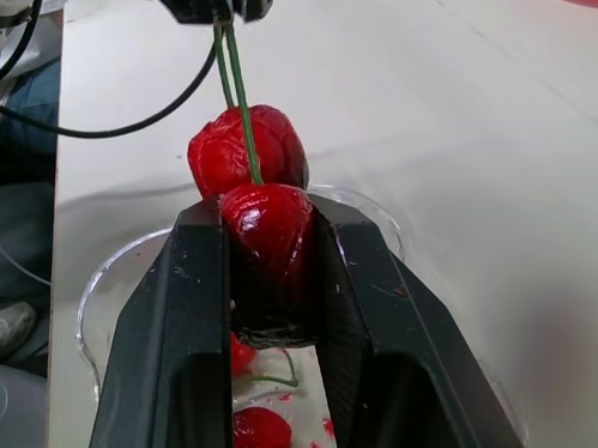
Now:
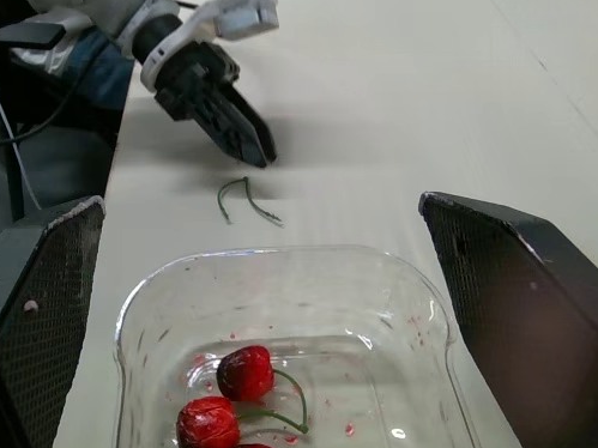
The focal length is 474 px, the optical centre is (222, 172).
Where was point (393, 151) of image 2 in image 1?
[324, 108]
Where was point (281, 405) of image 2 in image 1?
[268, 368]
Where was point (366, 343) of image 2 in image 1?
hidden
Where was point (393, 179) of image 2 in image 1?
[330, 132]
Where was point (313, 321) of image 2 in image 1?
hidden
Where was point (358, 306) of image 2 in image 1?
hidden
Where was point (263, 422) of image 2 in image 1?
[254, 390]
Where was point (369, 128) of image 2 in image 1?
[298, 94]
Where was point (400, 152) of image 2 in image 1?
[331, 107]
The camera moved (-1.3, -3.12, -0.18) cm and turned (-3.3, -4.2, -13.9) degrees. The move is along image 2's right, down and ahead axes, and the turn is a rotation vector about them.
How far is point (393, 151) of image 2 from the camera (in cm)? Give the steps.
Same point in image 1: (324, 108)
Lens distortion: small
Without the rotation = (324, 108) rotated by (3.3, 4.2, 13.9) degrees = (378, 110)
Disparity in y = 110 − 151 = -41 px
Pixels from centre = 110 − 172 = -62 px
Depth = (focal length × move down − pixels from centre × move ahead) ÷ disparity = (474 × (-3.12) − (-62) × (-0.18)) ÷ (-41) = (-1478.88 − 11.16) ÷ (-41) = -1490.04 ÷ (-41) = 36.3 cm
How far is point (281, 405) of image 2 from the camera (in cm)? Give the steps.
Same point in image 1: (268, 368)
Lens distortion: small
Without the rotation = (268, 368) rotated by (3.3, 4.2, 13.9) degrees = (257, 347)
Disparity in y = 347 − 405 = -58 px
Pixels from centre = 347 − 172 = 175 px
Depth = (focal length × move down − pixels from centre × move ahead) ÷ disparity = (474 × (-3.12) − 175 × (-0.18)) ÷ (-58) = (-1478.88 − (-31.5)) ÷ (-58) = -1447.38 ÷ (-58) = 25.0 cm
